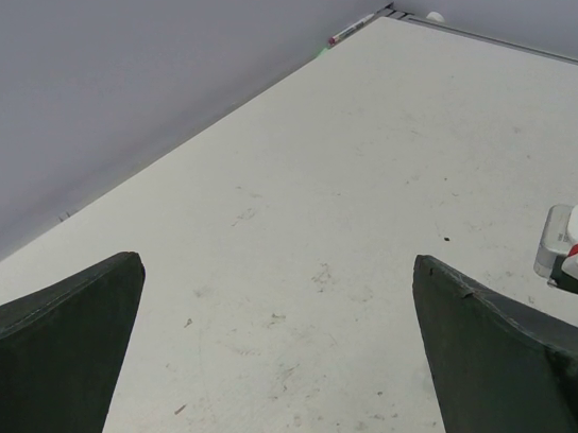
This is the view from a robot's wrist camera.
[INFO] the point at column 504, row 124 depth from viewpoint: 61.6cm
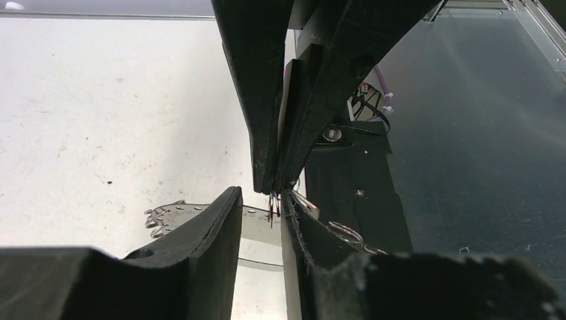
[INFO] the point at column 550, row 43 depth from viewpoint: 68.5cm
